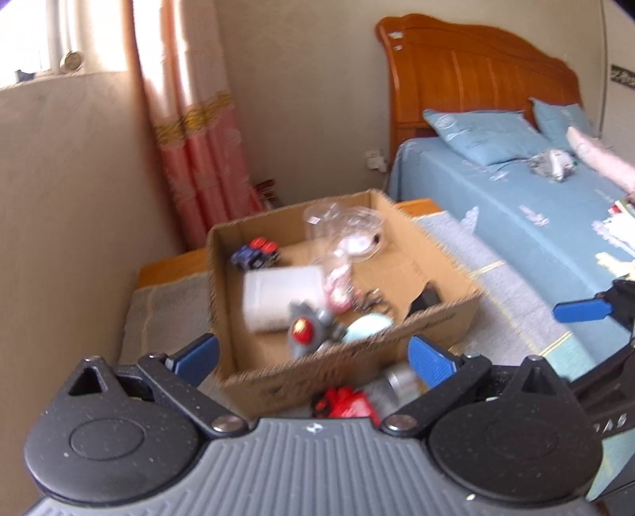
whether the point at <549, 143> is farther from the viewer than the point at <544, 251>
(Y/N)
Y.

I need to know: is the point at <264, 68> over 200 cm from the camera? (Y/N)
N.

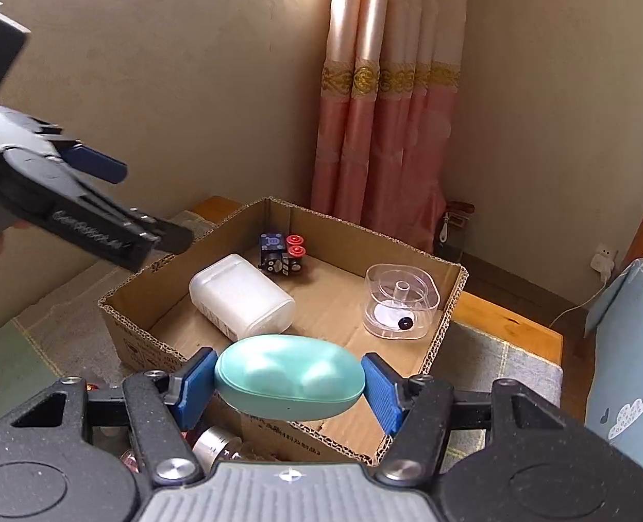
whether the point at <230, 411> is farther from the viewer than the point at <542, 91>
(Y/N)
N.

I need to know: is the point at <113, 80> over 20 cm from the camera? (Y/N)
Y.

